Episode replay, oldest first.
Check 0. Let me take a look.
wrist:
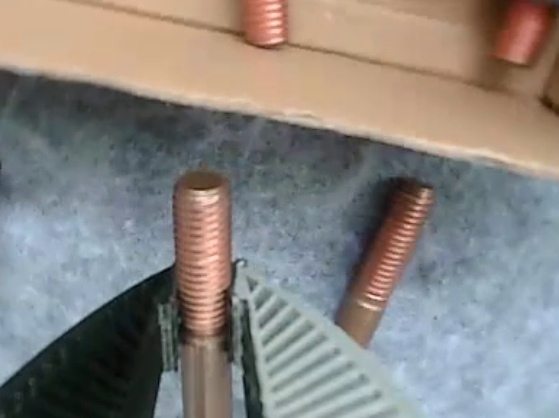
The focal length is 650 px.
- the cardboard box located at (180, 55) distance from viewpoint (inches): 4.3
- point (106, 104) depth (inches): 5.5
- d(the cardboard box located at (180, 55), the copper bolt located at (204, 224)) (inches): 1.1
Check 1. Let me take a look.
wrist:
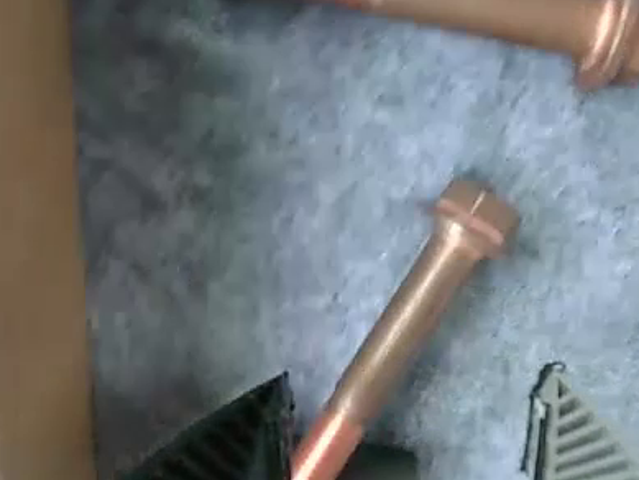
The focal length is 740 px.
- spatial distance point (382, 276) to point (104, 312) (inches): 2.2
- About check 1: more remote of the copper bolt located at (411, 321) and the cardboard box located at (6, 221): copper bolt
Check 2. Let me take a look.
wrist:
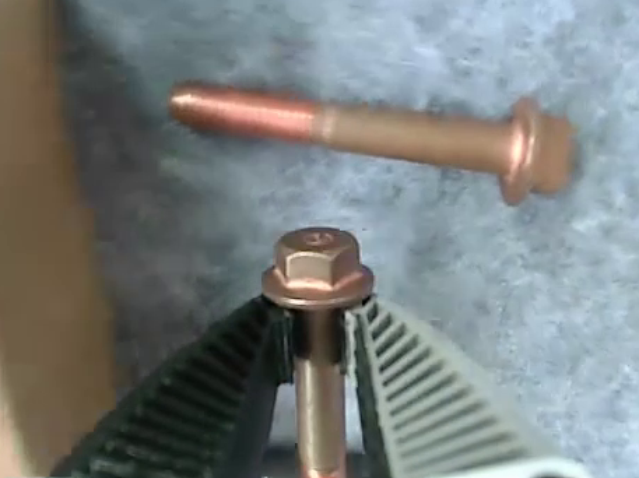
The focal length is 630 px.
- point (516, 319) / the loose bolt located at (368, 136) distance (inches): 2.4
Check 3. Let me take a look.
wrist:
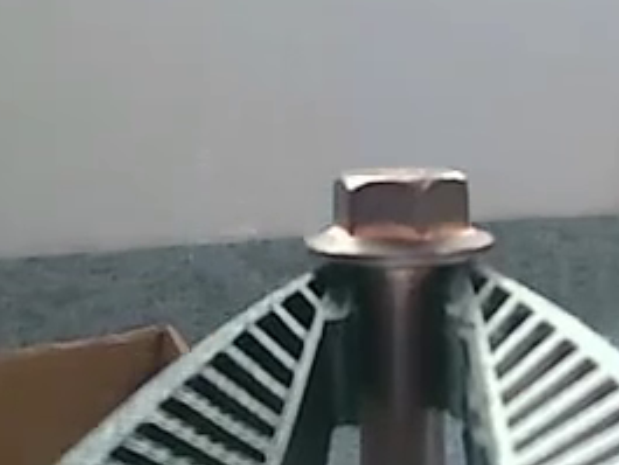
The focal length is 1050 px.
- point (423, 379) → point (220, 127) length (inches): 16.4
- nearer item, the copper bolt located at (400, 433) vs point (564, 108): copper bolt located at (400, 433)
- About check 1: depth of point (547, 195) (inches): 5.6
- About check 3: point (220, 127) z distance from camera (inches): 20.5
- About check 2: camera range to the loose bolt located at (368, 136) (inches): 4.7
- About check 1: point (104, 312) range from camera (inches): 5.9
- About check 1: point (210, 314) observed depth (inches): 5.9
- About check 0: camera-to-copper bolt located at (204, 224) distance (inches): 4.3
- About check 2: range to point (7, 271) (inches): 4.0
